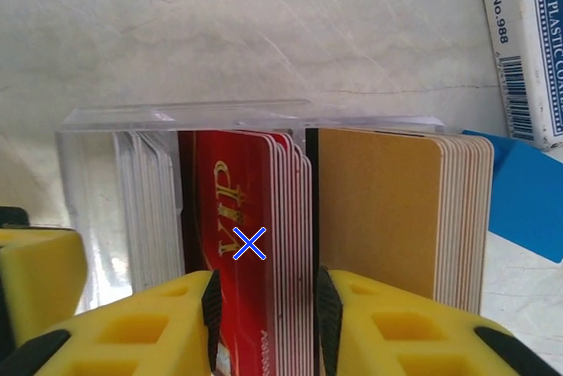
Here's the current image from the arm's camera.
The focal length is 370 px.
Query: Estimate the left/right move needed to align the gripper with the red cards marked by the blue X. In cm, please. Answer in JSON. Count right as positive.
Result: {"right_cm": -0.5}
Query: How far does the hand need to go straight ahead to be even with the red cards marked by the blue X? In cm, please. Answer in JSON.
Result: {"answer_cm": 0.5}
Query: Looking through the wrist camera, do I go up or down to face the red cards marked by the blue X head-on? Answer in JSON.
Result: {"answer": "up"}
